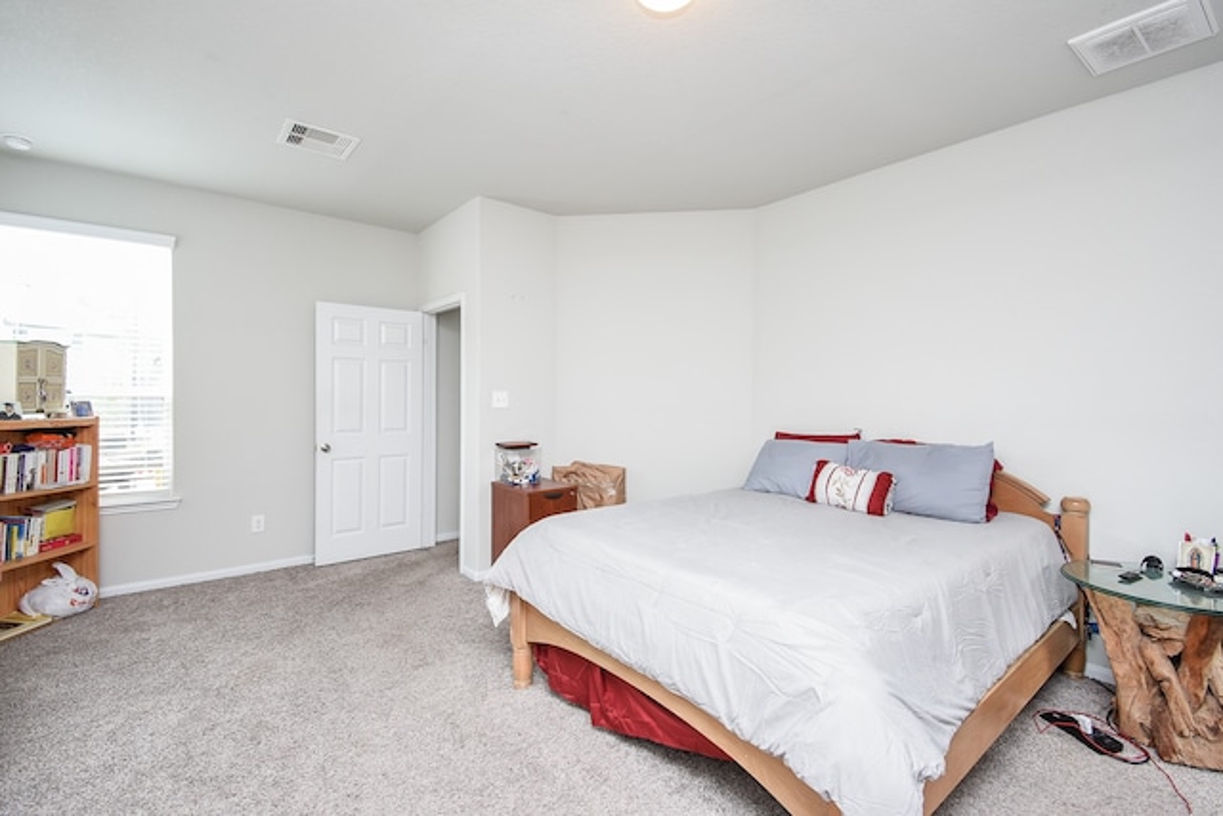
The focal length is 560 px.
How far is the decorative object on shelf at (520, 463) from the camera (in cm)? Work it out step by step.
Opposite edges: (518, 441), (518, 486)
Actual span ≈ 30.3 cm
Span in pixels = 486 - 441 = 45 px
Distance = focal length * actual span / span in pixels = 560 * 30.3 / 45 = 377.1 cm
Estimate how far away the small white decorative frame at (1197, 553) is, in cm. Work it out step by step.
Opposite edges: (1177, 552), (1222, 562)
Actual span ≈ 17.0 cm
Span in pixels = sqrt((1222 - 1177)^2 + (562 - 552)^2) = 46 px
Distance = focal length * actual span / span in pixels = 560 * 17.0 / 46 = 207.0 cm
